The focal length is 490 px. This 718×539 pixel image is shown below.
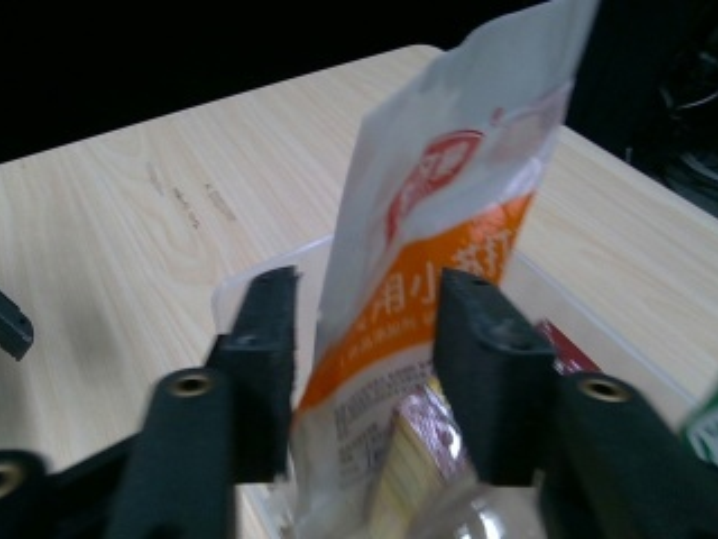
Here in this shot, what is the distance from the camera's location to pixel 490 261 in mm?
107

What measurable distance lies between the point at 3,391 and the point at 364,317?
25.4cm

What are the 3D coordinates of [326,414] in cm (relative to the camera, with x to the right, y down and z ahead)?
(-0.8, 3.6, 12.2)

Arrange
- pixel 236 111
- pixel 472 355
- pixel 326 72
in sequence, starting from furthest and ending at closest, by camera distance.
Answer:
1. pixel 326 72
2. pixel 236 111
3. pixel 472 355

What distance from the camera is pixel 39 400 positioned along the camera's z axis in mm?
256

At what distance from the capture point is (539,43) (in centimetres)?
9.4

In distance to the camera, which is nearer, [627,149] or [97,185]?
[97,185]

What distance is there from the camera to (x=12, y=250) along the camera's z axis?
1.080 ft

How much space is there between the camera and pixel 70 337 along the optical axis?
0.28m

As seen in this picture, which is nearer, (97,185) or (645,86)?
(97,185)

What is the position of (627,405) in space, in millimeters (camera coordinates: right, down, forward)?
(35, 18, 67)

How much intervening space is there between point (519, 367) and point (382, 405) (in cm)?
5.5

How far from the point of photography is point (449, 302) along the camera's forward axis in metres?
0.09

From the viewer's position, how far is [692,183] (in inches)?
59.69

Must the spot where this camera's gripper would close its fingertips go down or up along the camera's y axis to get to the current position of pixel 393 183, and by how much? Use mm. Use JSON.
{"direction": "up", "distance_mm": 25}

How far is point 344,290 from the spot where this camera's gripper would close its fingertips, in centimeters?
0.5

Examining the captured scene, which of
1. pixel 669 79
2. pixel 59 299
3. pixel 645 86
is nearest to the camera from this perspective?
pixel 59 299

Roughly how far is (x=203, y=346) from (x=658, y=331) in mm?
278

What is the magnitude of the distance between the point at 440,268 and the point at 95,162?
0.39 m

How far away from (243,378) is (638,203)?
1.326 feet

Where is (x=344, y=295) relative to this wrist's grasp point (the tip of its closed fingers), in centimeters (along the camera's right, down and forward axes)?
(-0.3, 0.0, 0.4)

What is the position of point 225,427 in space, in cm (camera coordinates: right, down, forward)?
(-1.6, 1.9, 5.9)

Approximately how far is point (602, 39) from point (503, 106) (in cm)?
130.9

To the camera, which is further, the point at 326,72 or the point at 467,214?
the point at 326,72

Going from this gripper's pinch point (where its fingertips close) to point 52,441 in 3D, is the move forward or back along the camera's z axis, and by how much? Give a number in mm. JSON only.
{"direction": "forward", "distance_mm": 129}

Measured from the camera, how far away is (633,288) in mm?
336

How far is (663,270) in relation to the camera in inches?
13.75
